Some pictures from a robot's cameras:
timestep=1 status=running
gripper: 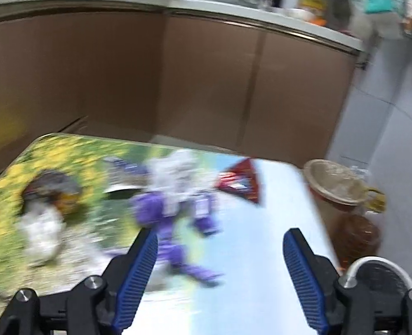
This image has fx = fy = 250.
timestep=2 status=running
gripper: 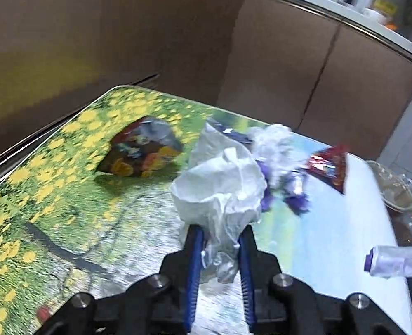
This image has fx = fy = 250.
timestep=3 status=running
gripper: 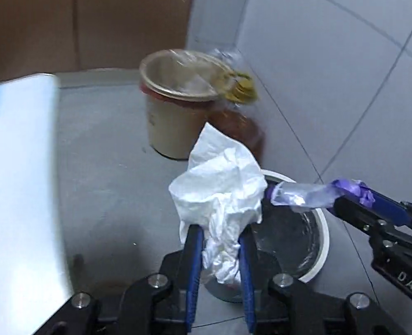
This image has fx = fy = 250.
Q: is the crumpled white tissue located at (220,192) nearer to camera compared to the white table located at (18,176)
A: yes
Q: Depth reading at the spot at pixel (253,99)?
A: I'd estimate 56.8 cm.
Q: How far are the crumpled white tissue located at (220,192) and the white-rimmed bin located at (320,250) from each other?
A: My estimate is 38.4 cm.
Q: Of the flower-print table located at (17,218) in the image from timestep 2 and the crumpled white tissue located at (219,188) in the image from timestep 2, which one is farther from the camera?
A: the flower-print table
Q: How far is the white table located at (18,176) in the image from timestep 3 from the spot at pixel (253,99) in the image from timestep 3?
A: 50.4 cm or so.
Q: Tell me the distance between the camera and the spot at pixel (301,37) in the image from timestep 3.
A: Roughly 47.7 cm from the viewpoint.
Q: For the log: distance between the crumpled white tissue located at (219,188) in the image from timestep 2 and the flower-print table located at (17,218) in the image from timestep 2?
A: Somewhere around 26.3 cm.
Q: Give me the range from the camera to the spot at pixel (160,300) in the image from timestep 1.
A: Roughly 24.9 cm from the viewpoint.
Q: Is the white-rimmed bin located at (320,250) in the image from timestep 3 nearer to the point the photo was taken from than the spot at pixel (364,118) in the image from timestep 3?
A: no
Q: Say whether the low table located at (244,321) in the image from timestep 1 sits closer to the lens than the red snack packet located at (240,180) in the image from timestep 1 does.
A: yes
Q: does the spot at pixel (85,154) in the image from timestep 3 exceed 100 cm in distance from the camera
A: no
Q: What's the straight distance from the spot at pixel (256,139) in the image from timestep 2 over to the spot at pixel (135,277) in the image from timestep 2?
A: Roughly 23.9 cm in a straight line.
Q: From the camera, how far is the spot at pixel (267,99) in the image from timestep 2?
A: About 119.2 cm.
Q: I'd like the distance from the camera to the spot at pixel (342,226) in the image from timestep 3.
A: 41.3 cm from the camera.
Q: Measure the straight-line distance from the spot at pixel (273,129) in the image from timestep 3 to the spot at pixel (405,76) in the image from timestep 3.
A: It's about 39.3 cm.
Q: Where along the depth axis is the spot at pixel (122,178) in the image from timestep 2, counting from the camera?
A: Maybe 31.7 cm.
